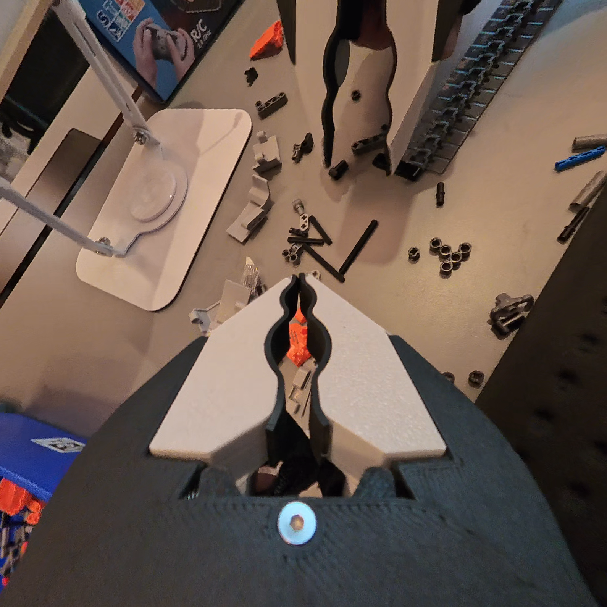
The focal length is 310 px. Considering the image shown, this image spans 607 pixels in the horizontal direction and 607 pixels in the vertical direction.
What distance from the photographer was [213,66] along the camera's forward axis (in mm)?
367

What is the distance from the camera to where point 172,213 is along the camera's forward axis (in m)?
0.310

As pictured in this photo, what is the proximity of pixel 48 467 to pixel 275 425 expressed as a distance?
0.650 feet

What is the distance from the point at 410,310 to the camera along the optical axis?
0.208 meters

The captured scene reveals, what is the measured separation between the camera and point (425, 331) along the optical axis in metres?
0.201

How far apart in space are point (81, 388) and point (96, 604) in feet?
1.070

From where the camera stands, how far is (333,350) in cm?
9.0

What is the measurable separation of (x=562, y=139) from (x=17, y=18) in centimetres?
34.1

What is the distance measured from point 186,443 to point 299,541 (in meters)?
0.029

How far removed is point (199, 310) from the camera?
0.850 feet

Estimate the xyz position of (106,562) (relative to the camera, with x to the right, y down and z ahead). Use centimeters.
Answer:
(-2.9, 3.8, 4.4)

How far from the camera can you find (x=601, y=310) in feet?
0.506

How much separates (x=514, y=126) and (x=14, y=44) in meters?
0.319

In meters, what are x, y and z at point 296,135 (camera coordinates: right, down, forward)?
(-0.007, -0.157, 0.290)

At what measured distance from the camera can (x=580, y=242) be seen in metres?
0.174

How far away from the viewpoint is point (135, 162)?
0.365 metres

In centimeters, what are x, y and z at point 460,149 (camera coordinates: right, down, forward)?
(11.3, -11.2, 22.8)

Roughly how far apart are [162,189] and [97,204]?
120 millimetres
